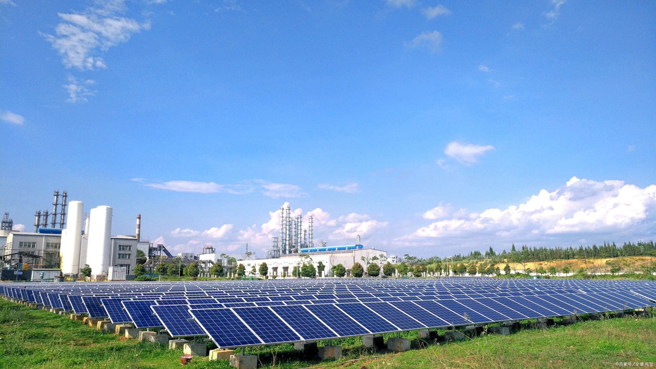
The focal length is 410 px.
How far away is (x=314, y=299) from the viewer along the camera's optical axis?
1828 centimetres

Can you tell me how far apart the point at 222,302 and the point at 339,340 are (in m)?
6.63

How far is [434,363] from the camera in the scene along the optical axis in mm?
10594

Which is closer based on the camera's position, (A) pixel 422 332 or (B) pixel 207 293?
(A) pixel 422 332

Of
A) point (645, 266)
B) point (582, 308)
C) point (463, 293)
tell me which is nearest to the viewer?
point (582, 308)

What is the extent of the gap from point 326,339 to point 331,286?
25.2m

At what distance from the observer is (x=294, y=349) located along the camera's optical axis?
43.5ft

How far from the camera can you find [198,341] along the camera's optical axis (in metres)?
15.1

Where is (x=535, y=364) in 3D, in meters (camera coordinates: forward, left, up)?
(10.21, -5.22, -4.54)

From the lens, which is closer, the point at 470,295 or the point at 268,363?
the point at 268,363

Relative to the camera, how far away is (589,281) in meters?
47.5

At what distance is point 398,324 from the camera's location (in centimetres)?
1336

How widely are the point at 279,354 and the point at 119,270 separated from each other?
258 feet

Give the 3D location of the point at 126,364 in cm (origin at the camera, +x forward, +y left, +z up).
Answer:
(1077, 535, -479)

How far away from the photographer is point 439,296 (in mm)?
21906

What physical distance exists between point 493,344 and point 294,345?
6.48 meters

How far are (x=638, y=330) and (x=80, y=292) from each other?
30.1 meters

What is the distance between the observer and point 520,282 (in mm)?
44375

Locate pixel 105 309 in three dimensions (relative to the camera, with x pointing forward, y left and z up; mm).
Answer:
(17328, 9493, -5340)

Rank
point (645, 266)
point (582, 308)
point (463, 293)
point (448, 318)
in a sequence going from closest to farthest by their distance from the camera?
point (448, 318)
point (582, 308)
point (463, 293)
point (645, 266)

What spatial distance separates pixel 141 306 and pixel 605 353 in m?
16.4

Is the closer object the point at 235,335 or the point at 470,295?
the point at 235,335

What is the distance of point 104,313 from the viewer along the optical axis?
18609 millimetres
